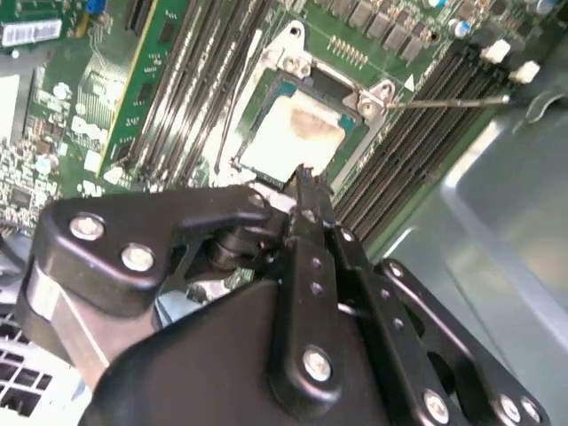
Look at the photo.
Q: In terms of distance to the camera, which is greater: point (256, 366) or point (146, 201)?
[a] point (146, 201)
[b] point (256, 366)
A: a
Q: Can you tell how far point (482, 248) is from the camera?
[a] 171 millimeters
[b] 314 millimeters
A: a
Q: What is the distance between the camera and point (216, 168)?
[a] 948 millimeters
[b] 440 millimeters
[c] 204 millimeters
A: c
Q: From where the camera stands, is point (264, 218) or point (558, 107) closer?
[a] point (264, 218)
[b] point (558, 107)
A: a
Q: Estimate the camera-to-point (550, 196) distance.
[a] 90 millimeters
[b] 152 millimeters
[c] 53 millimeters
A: b
